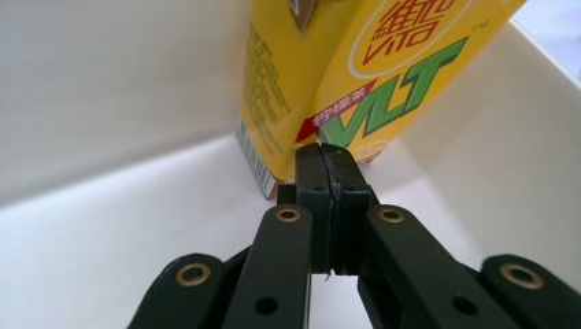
Operator: How far is it from point 92,243 over to the cartons located at 384,76? Roughly is fine.
Robot: Roughly 129 mm
Operator: How far is it from point 372,224 over to point 26,204? Roughly is fine.
Robot: Roughly 142 mm
Operator: How far is it from point 258,178 over to point 188,202? Roughly is fine.
Robot: Roughly 34 mm
Operator: How far is it from point 248,108 over to point 78,114? Roughly is fine.
Robot: Roughly 62 mm
Operator: Would you say point 78,114 is behind point 258,178, depth-wise, from the camera's view? True or false?
Robot: False
